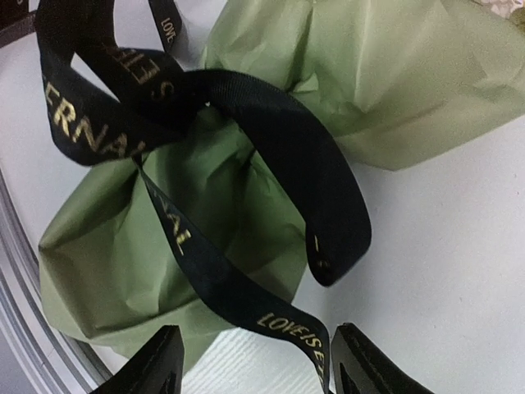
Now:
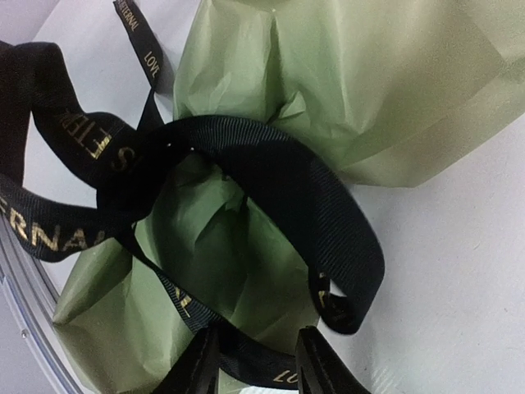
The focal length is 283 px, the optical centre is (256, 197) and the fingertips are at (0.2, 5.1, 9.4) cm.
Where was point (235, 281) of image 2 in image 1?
[230, 225]
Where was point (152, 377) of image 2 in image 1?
[135, 313]
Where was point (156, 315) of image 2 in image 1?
[150, 249]
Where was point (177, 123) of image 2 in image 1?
[212, 73]
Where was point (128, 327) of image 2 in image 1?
[114, 263]
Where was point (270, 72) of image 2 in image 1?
[298, 50]
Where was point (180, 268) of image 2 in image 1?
[184, 202]
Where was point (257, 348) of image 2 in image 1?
[250, 286]
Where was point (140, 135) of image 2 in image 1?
[182, 75]
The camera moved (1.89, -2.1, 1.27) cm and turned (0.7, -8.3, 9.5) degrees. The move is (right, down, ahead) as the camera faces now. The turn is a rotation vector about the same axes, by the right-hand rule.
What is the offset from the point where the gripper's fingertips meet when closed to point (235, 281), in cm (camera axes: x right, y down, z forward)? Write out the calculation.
In image 1: (230, 225)
Lens distortion: small
With the camera's turn undone = (230, 225) rotated by (-0.7, 8.3, -9.5) degrees = (276, 229)
Parallax in y = 229 − 281 = -52 px
Pixels from centre = 229 − 197 = 32 px
Depth = (focal length × move down − pixels from centre × move ahead) ÷ parallax = (283 × (-2.1) − 32 × 1.27) ÷ (-52) = (-594.3 − 40.64) ÷ (-52) = -634.94 ÷ (-52) = 12.2 cm
Right of the camera = (x − centre x) × depth ÷ focal length = (235 − 256) × 12.2 ÷ 283 = -0.9 cm
Down from the camera = (y − centre y) × depth ÷ focal length = (281 − 197) × 12.2 ÷ 283 = 3.6 cm
Offset = (right, down, depth) − fingertips = (-0.9, 3.6, 12.2) − (0.2, 5.1, 9.4) = (-1.1, -1.5, 2.8) cm
Between the fingers? no
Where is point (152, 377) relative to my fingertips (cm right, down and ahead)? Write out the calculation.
In image 1: (135, 313)
Lens distortion: too large to triangulate
Depth ≈ 10.6 cm
Right of the camera ≈ -4.8 cm
Down from the camera ≈ 8.2 cm
Offset = (right, down, depth) − fingertips = (-4.8, 8.2, 10.6) − (0.2, 5.1, 9.4) = (-5.0, 3.1, 1.2) cm
Between the fingers? no
